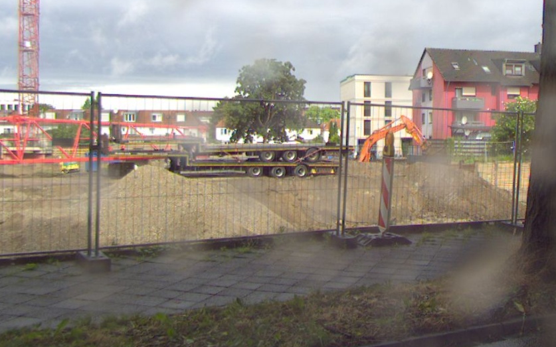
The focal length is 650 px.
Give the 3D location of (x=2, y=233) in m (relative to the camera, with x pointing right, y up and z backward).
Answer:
(-7.79, -1.62, -19.57)

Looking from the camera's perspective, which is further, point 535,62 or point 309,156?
point 309,156

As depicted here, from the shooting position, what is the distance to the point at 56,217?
1984 centimetres

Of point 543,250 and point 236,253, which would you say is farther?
point 236,253

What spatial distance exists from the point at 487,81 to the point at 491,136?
18.2 m

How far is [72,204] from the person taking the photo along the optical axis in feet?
68.1

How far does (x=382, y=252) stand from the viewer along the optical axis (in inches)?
368

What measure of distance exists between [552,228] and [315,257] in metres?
2.92

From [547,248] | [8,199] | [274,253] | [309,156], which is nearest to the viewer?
[547,248]

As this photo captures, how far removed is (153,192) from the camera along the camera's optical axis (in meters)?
20.6

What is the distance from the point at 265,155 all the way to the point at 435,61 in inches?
1863

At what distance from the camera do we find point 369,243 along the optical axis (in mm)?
9274

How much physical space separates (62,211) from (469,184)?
2589cm

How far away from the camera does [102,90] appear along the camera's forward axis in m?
7.74

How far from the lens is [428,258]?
321 inches

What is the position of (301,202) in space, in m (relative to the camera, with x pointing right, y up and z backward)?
(1.30, -1.48, -35.03)

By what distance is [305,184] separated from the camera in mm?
35769

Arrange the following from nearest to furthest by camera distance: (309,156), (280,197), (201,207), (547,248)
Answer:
(547,248), (201,207), (280,197), (309,156)

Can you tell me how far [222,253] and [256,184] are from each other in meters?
26.3

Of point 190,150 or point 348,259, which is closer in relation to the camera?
point 348,259

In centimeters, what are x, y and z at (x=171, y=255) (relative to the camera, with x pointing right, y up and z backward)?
(-133, -99, -854)

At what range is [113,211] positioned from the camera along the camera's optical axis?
792 inches

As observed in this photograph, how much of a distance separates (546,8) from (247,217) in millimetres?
16739
